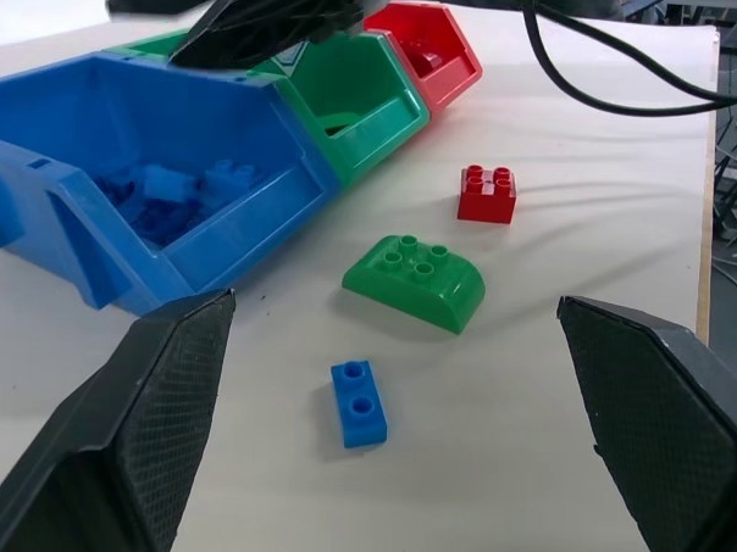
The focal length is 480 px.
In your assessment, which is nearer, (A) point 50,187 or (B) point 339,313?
(A) point 50,187

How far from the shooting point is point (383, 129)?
314 millimetres

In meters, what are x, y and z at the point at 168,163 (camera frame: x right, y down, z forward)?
(-0.137, -0.077, 0.327)

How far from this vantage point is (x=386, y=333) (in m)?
0.230

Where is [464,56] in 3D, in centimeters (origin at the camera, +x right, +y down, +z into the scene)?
(8.5, -19.5, 42.6)

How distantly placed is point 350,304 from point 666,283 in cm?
16.8

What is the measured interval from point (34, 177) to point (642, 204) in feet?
1.105

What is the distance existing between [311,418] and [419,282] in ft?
0.257

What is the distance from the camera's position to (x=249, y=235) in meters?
0.225

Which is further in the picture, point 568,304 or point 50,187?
point 50,187

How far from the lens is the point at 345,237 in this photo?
0.290m

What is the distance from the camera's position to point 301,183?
25.1 cm

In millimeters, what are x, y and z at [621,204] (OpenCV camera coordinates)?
(166, -47, 316)

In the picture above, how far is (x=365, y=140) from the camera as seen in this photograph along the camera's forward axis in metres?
0.296

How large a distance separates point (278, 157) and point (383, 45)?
13.8cm

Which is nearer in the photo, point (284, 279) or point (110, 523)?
point (110, 523)

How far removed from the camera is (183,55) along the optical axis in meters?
0.241

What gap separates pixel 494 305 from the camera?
24.3cm

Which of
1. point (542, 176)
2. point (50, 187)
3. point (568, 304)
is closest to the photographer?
point (568, 304)

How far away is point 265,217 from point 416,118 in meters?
0.161

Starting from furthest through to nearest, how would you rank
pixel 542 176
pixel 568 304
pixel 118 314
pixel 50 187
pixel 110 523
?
pixel 542 176
pixel 118 314
pixel 50 187
pixel 568 304
pixel 110 523

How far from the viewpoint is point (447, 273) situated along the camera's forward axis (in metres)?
0.229
